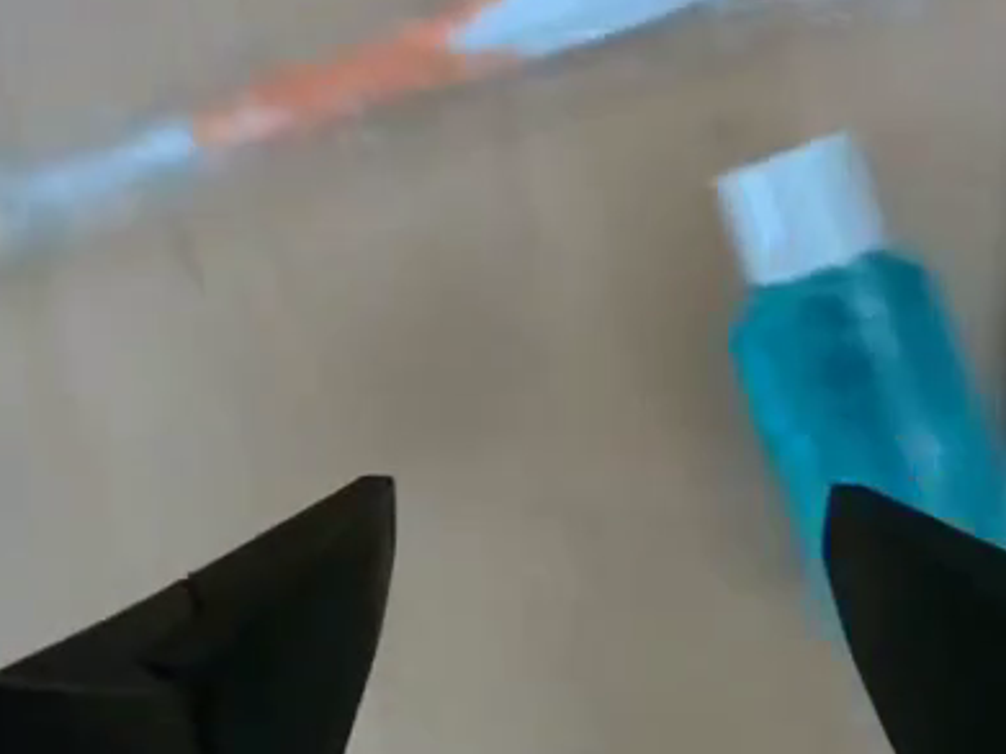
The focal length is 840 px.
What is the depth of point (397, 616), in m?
0.17
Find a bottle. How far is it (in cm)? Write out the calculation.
Position in the image: (868, 413)
Edges: (749, 402), (949, 328)
Size in pixels = sqrt((949 - 749)^2 + (402 - 328)^2) = 213 px
Actual size ≈ 3.9 cm
Depth = focal length * actual size / size in pixels = 840 * 3.9 / 213 = 15.4 cm
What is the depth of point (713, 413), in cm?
16.0
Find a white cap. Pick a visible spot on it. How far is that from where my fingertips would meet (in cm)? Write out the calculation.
Where the fingertips would meet: pixel (607, 516), depth ≈ 11.0 cm
White cap: pixel (798, 204), depth ≈ 14.9 cm
Forward = object depth - fingertip depth = 14.9 - 11.0 = 3.9 cm
Right of the fingertips ≈ 3.8 cm
Down from the fingertips ≈ -4.9 cm
Straight-line distance = sqrt(forward^2 + right^2 + down^2) = sqrt(3.9^2 + 3.8^2 + (-4.9)^2) = 7.3 cm
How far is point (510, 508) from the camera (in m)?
0.17
